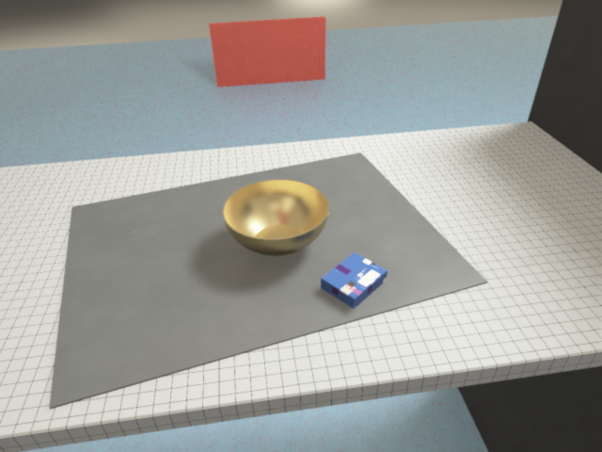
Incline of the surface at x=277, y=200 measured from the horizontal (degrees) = 57
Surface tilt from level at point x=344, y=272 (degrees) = 0
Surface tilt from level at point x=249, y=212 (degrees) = 51
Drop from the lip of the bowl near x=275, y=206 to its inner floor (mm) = 50
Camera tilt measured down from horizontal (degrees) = 37
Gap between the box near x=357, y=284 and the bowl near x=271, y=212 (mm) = 41
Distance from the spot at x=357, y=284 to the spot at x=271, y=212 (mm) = 176
